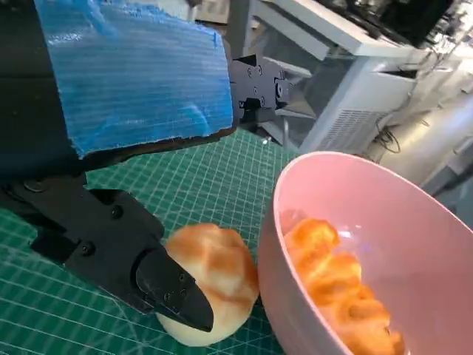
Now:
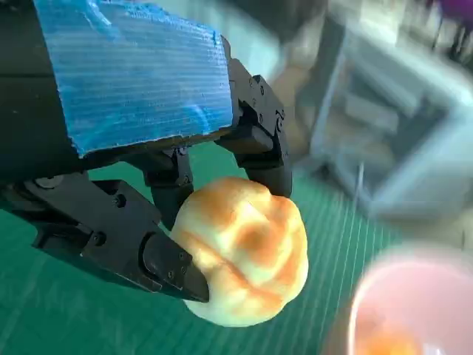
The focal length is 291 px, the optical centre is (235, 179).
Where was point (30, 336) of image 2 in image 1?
out of view
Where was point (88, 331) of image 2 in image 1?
[52, 271]
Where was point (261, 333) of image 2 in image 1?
hidden
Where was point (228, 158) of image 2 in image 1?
hidden
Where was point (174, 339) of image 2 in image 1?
hidden
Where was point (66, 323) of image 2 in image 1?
[28, 268]
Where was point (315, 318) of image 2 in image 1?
[260, 226]
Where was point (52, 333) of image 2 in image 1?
[15, 279]
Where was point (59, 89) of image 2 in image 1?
on the gripper
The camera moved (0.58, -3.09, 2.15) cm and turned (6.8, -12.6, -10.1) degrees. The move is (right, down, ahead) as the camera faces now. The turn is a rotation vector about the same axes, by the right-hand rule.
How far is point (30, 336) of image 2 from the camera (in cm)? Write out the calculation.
Same point in image 1: out of view, so can't triangulate
Depth by eye ≈ 16.8 cm
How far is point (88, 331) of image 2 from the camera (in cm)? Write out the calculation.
Same point in image 1: (52, 271)
Lens distortion: small
Without the rotation = (52, 271) rotated by (-6.8, 12.6, 10.1) degrees = (112, 272)
Shift in y = 272 - 331 = -59 px
Pixels from centre = 272 - 179 = 93 px
Depth = (focal length * move down - pixels from centre * move ahead) / shift = (291 * (-3.09) - 93 * 2.15) / (-59) = (-899.19 - 199.95) / (-59) = -1099.14 / (-59) = 18.6 cm
